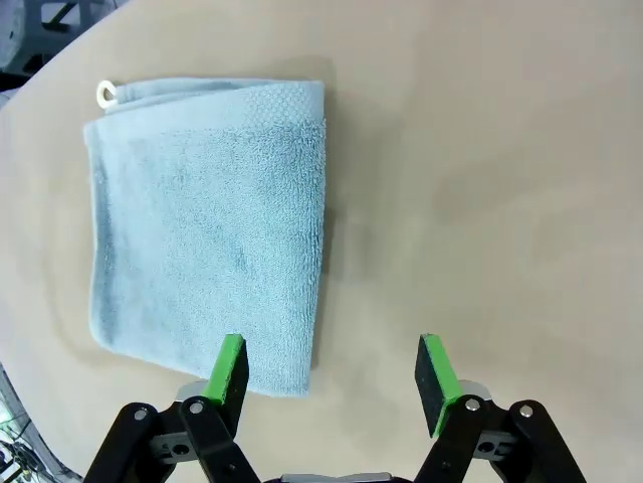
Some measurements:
| the light blue towel at x=206, y=230 vs the spot at pixel x=444, y=222 closest | The spot at pixel x=444, y=222. |
| the spot at pixel x=302, y=43 vs the spot at pixel x=116, y=127 closest | The spot at pixel x=302, y=43. |
| camera-to-spot at pixel x=386, y=161 distance | 18.0cm. |
| depth at the spot at pixel x=452, y=86 | 15.9cm. |
| the spot at pixel x=447, y=150 depth value | 16.9cm. |
| the spot at pixel x=431, y=31 range from camera | 15.3cm. |
